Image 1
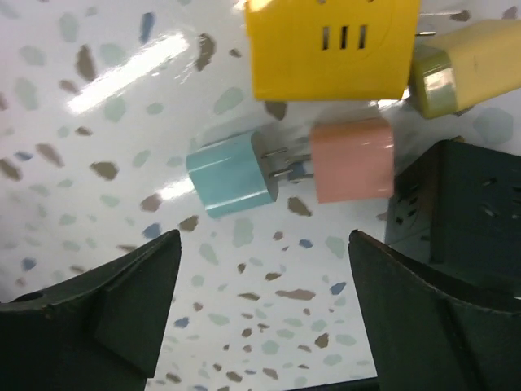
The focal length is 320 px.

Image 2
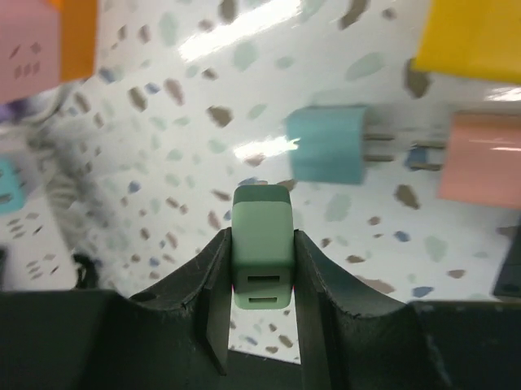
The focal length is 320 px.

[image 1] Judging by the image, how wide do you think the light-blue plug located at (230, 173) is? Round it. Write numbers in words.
five centimetres
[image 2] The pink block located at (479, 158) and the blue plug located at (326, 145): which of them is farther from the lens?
the blue plug
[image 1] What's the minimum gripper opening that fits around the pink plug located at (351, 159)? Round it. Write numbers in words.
four centimetres
